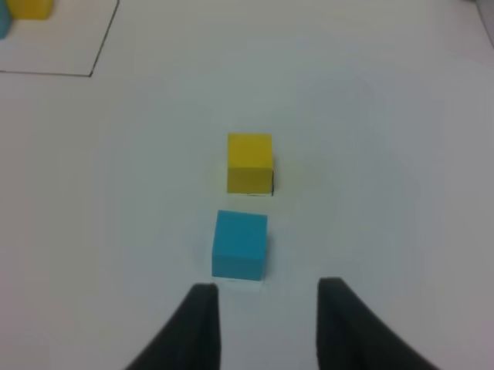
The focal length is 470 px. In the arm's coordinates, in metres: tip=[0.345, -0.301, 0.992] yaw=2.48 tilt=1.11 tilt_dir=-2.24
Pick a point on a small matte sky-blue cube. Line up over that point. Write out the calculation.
Small matte sky-blue cube: pixel (240, 243)
Where the gripper would land: below the picture
Offset right in the picture ≈ 0.004 m
Offset up in the picture ≈ 0.149 m
Picture right, in the arm's axes = (cos(yaw), sin(yaw)) = (cos(2.48), sin(2.48)) = (-0.789, 0.614)
Picture up, in the arm's axes = (-sin(yaw), cos(yaw)) = (-0.614, -0.789)
Move = offset right * picture right + offset up * picture up = 0.004 * (-0.789, 0.614) + 0.149 * (-0.614, -0.789) = (-0.095, -0.115) m
New position = tip + move = (0.345, -0.301) + (-0.095, -0.115) = (0.250, -0.416) m
Distance to move = sqrt((-0.095)^2 + (-0.115)^2) = 0.149 m
Already lined up (within 0.02 m)? 0.149 >= 0.02, so no
